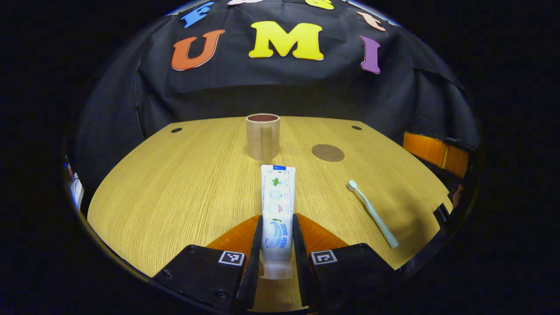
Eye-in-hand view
### Find the real distance, not the image one, between the spot at (380,187) and the spot at (367,119). (Unit: mm)
705mm.

### Tell me how far into the scene the spot at (380,90) sits, measured from the camera. (Unit: mm)
598mm.

### How far apart are the spot at (229,240) and the spot at (240,106) in real space, point to point (mm)?
715mm.

### Identify whichever of the spot at (220,134) and the spot at (240,106) lies farther from the camera.
The spot at (240,106).

### How far do you reckon the spot at (380,90) is from the spot at (220,134) (mm)?
958mm.

